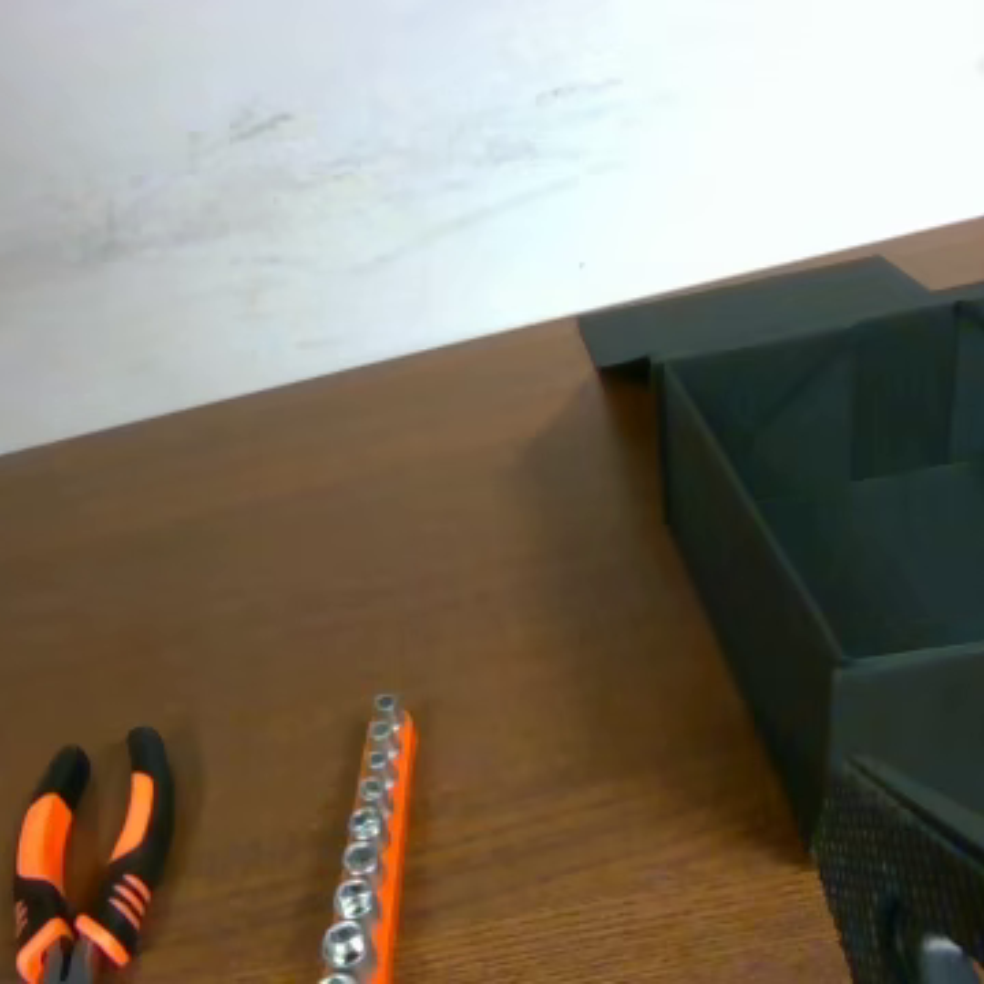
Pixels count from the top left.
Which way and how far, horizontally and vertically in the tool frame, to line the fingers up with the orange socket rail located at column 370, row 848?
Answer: Left: 0.010 meters; down: 0.143 meters.
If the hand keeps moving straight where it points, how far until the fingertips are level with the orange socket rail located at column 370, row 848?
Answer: Roughly 0.123 meters.
